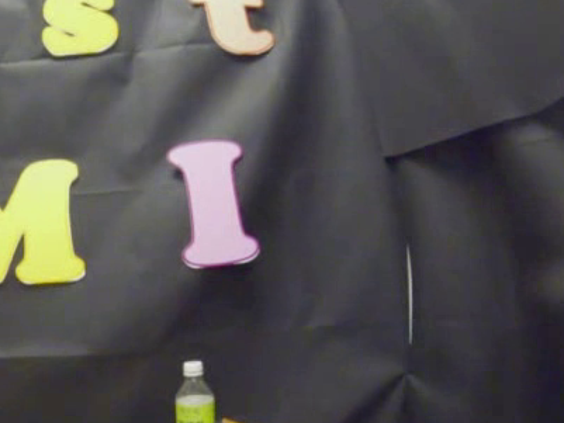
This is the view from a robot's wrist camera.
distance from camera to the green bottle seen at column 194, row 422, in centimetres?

Roughly 61.0 cm.

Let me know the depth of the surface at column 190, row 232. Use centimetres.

Roughly 93.2 cm.

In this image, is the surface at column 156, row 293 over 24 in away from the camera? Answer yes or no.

Yes.

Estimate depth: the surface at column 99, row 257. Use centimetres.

Roughly 87.0 cm.

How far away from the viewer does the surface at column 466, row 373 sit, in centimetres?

Roughly 85.3 cm.

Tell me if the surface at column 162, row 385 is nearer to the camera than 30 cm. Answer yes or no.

No.

